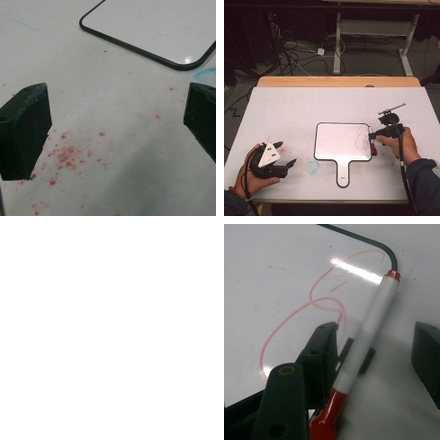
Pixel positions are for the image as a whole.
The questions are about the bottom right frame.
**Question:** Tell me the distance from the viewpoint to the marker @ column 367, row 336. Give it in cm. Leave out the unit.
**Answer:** 11.9

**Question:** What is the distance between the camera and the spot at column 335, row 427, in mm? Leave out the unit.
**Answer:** 120

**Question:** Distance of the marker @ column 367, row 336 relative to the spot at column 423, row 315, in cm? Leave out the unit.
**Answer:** 3.7

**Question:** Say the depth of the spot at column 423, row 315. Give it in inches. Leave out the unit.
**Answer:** 4.5

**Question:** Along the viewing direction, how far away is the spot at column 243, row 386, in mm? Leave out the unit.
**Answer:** 143

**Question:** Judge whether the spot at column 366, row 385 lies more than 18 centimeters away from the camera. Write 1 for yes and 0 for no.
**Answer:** 0

